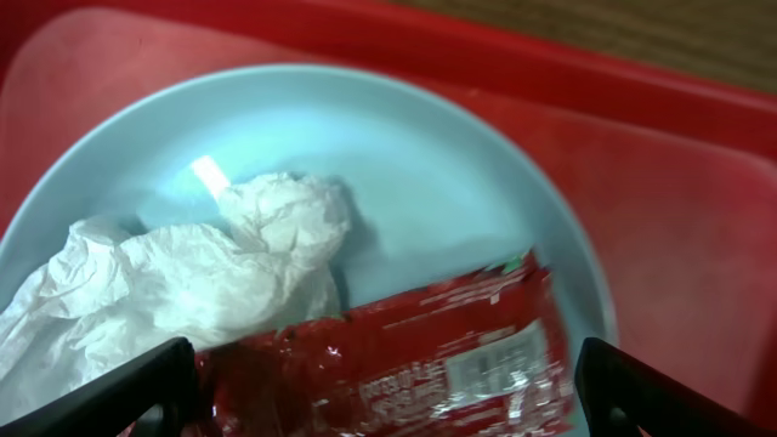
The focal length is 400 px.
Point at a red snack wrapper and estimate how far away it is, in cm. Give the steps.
Location: (438, 362)
Edge pixels: (220, 347), (566, 345)
Span in pixels = sqrt((566 - 220)^2 + (347 - 345)^2) = 346 px
Physical span ≈ 9.4 cm
Depth = focal length * physical span / span in pixels = 400 * 9.4 / 346 = 10.9 cm
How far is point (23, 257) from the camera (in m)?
0.112
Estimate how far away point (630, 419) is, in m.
0.077
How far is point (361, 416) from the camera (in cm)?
10.0
